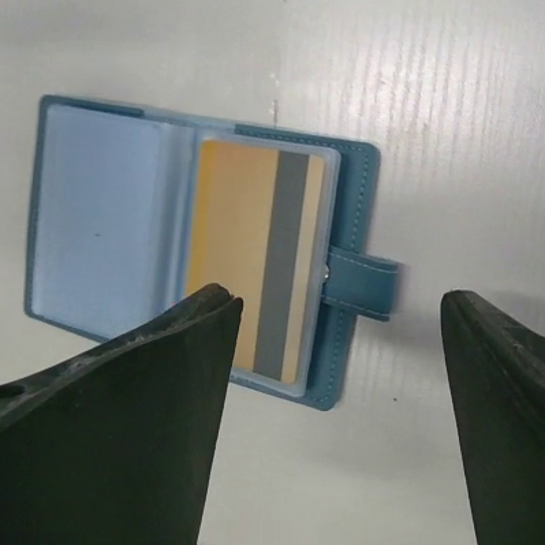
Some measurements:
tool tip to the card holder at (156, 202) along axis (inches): 2.7
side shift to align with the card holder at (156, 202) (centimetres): 7.5 to the left
